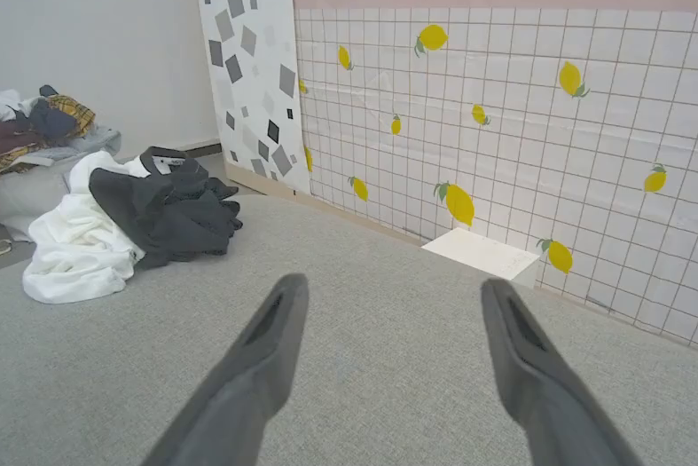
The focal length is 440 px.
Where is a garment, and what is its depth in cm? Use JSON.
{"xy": [104, 232], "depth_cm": 43.7}
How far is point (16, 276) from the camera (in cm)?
47.6
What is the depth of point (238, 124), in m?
1.521
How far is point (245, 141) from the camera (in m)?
1.525
